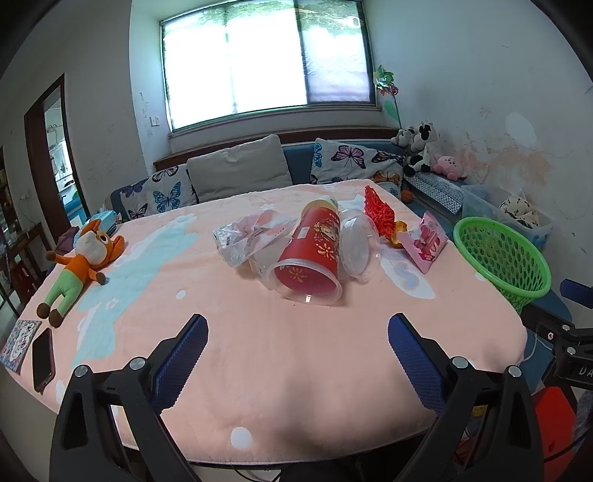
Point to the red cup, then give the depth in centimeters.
(311, 255), 25 centimeters
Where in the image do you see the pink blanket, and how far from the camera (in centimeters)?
(296, 364), 22 centimeters
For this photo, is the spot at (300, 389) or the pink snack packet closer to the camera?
the spot at (300, 389)
